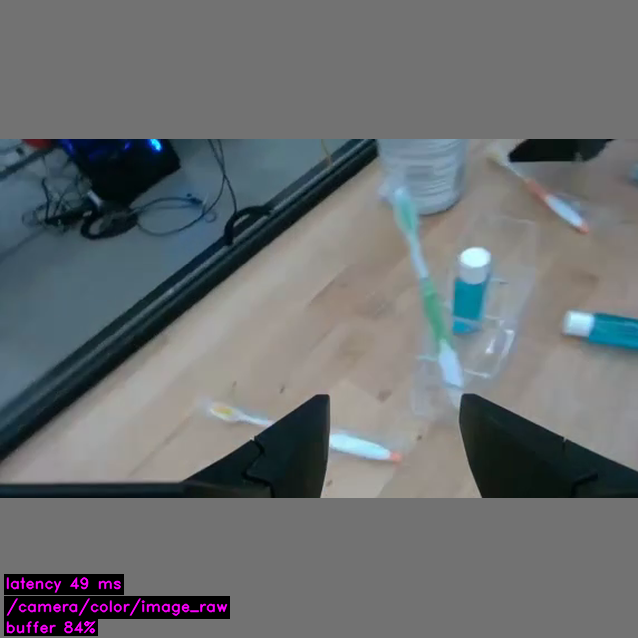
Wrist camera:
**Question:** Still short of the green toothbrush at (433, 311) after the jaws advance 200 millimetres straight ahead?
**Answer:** no

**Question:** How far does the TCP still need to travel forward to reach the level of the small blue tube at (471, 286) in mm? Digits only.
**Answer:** 200

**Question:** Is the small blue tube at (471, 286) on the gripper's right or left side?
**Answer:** right

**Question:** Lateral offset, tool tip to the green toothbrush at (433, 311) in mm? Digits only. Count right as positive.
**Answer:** 44

